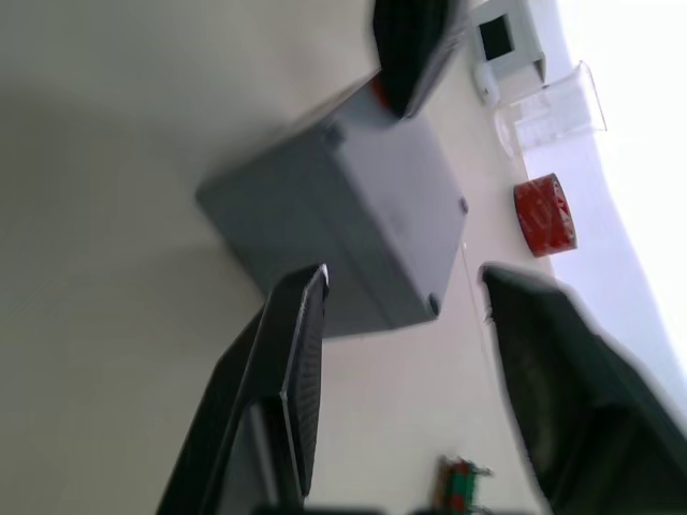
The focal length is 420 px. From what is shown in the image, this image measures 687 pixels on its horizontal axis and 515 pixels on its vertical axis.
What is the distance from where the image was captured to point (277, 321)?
0.070 m

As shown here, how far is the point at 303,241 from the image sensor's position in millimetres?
128

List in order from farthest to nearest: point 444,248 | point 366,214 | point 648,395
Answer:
1. point 444,248
2. point 366,214
3. point 648,395

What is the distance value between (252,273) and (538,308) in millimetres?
98

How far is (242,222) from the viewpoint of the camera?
5.33 inches

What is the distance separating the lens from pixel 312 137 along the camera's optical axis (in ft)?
0.353

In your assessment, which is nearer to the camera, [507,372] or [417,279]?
[507,372]

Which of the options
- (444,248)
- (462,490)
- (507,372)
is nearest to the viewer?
(507,372)

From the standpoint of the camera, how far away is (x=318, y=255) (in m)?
0.129

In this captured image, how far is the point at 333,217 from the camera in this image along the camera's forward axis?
0.118m

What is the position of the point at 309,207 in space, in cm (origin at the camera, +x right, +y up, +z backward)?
(-0.8, 1.3, -12.0)

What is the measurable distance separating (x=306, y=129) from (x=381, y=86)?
44 millimetres

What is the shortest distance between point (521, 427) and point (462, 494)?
0.172 m

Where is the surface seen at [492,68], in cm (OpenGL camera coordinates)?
(20.4, 24.8, -55.8)

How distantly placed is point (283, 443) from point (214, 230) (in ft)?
0.300

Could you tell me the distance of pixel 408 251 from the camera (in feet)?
0.403

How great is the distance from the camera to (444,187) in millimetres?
173

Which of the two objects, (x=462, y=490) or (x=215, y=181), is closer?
(x=215, y=181)

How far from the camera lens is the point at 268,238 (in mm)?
134

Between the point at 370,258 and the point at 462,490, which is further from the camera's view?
the point at 462,490

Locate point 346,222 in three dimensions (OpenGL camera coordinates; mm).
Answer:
(2, 9, -117)
